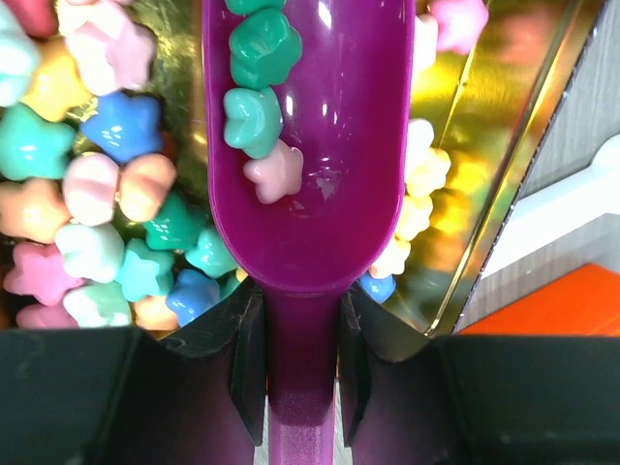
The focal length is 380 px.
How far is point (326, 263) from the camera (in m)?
0.12
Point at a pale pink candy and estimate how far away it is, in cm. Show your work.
Location: (91, 178)
Edges: (84, 224), (94, 153)
Span in pixels = √((94 - 84)² + (224 - 153)²) = 72 px
Actual span ≈ 2.2 cm
Distance from the camera = focal length · actual span / span in pixels = 380 · 2.2 / 72 = 11.6 cm
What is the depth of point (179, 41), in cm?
11.9
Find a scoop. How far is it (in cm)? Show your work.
Location: (304, 246)
Edges: (220, 232), (392, 232)
Span in pixels = 392 - 220 = 172 px
Actual span ≈ 5.1 cm
Distance from the camera = focal length · actual span / span in pixels = 380 · 5.1 / 172 = 11.3 cm
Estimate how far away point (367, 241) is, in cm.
11.7
